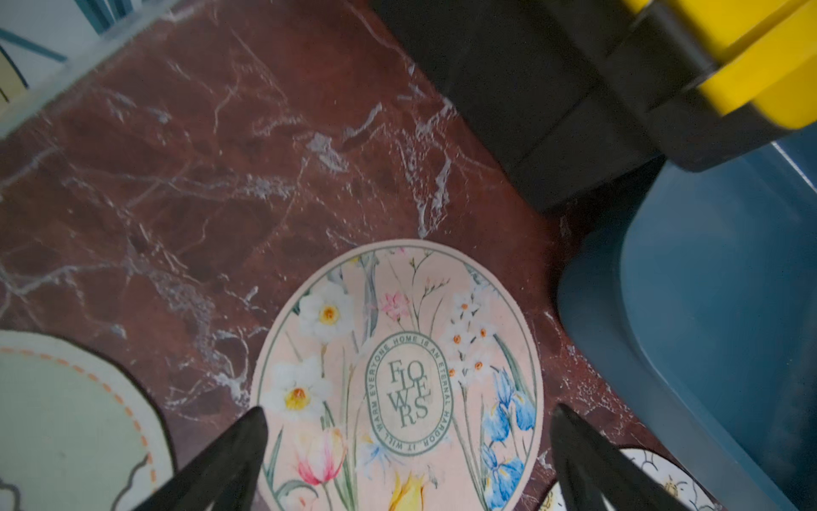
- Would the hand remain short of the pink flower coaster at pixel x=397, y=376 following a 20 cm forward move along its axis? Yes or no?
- no
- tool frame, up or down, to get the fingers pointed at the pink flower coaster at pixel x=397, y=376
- down
